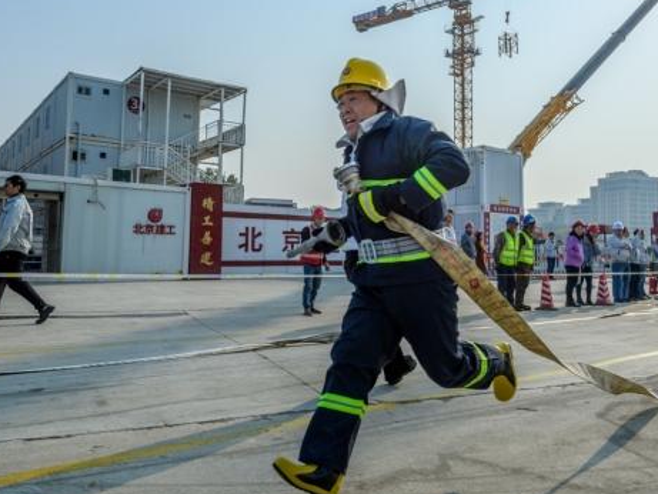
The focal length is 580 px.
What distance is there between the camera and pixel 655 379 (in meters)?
4.38

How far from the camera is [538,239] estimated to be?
20255 mm

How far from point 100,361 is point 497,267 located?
730cm

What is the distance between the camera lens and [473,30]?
167 feet

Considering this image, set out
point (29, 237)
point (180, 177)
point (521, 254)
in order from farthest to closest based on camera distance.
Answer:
point (180, 177) > point (521, 254) > point (29, 237)

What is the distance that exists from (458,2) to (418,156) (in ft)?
179

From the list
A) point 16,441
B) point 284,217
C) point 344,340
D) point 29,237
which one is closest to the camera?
point 344,340

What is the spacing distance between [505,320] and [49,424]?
8.44 feet

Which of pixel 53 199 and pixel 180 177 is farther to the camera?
pixel 180 177

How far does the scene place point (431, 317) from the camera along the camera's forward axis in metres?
2.40

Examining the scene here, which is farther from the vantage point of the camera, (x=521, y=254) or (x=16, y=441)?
(x=521, y=254)

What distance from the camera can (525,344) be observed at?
274 cm

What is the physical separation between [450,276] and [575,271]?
10203 mm

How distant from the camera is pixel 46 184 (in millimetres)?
17480

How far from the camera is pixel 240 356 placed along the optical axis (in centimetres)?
545

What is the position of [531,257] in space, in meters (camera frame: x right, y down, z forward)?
(3.71, 0.20, 10.31)

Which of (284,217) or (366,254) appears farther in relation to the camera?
(284,217)

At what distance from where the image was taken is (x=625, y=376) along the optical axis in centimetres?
447

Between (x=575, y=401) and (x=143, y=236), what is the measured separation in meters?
16.9

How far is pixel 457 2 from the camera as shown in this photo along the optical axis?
5139 cm

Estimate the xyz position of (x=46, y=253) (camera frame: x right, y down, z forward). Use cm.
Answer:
(-932, 21, 2005)

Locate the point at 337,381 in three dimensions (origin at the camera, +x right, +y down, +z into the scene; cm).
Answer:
(4, 55, 237)

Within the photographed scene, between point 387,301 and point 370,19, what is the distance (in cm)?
5951
